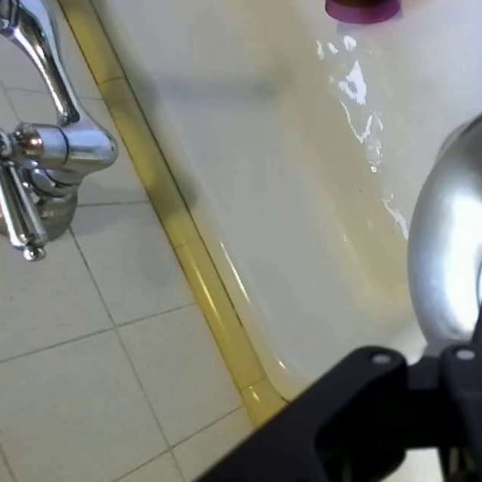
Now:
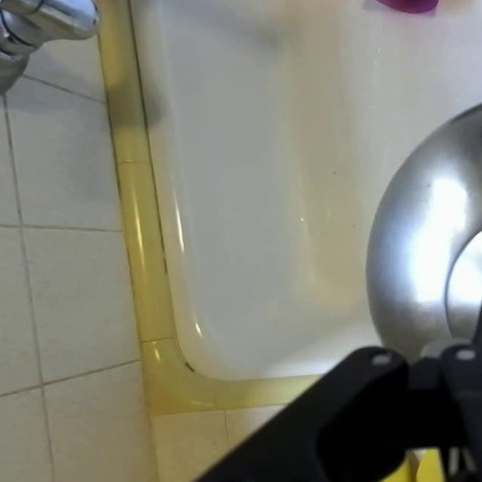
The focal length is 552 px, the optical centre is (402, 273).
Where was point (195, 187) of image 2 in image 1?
[243, 246]
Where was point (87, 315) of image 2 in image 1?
[189, 382]
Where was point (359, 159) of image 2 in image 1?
[377, 170]
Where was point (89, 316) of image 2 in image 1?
[190, 382]
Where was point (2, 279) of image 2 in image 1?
[114, 373]
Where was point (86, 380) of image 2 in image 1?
[204, 435]
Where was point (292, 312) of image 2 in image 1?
[360, 325]
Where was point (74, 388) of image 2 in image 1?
[196, 443]
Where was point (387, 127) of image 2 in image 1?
[393, 133]
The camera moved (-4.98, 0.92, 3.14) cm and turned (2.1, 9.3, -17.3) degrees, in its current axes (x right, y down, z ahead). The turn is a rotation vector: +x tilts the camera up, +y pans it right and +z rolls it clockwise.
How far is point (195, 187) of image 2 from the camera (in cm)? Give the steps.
Match in image 1: (243, 246)
Lens distortion: small
Without the rotation = (243, 246) rotated by (-2.1, -9.3, 17.3) degrees = (156, 202)
Shift in x = 156 − 195 = -39 px
Pixels from centre = 156 − 402 = -246 px
Depth = (focal length × move right − pixels from centre × move ahead) / shift = (552 × (-4.98) − (-246) × 3.14) / (-39) = (-2748.96 − (-772.44)) / (-39) = -1976.52 / (-39) = 50.7 cm
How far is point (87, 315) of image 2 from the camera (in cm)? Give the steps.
Match in image 1: (189, 382)
Lens distortion: small
Without the rotation = (189, 382) rotated by (-2.1, -9.3, 17.3) degrees = (49, 324)
Shift in x = 49 − 87 = -38 px
Pixels from centre = 49 − 402 = -353 px
Depth = (focal length × move right − pixels from centre × move ahead) / shift = (552 × (-4.98) − (-353) × 3.14) / (-38) = (-2748.96 − (-1108.42)) / (-38) = -1640.54 / (-38) = 43.2 cm
